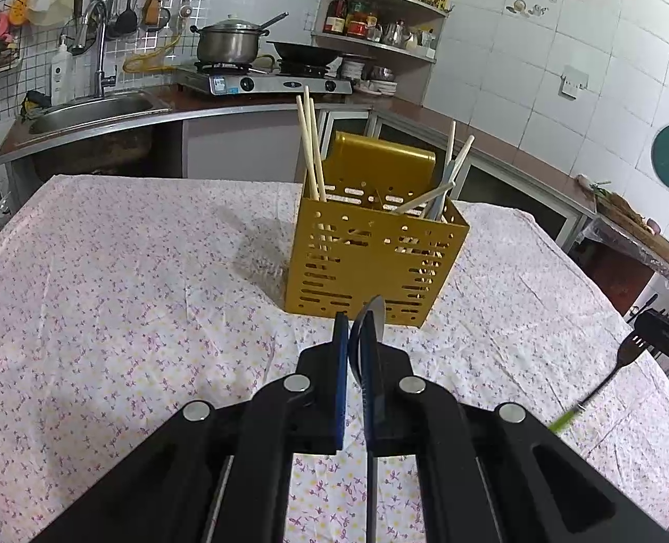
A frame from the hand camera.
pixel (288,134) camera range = 122.1 centimeters
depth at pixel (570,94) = 112.7 centimeters
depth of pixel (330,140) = 133.1 centimeters
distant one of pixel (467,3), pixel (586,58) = Pixel (467,3)
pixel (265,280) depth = 34.8 centimeters
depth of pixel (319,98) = 119.8 centimeters
